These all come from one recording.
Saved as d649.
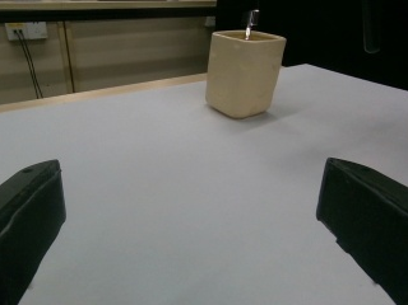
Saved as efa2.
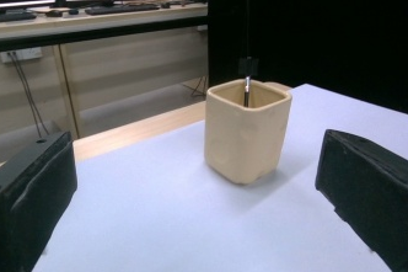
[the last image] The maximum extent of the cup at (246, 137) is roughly 13.7 centimeters.
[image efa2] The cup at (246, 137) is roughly 9.6 centimeters across.
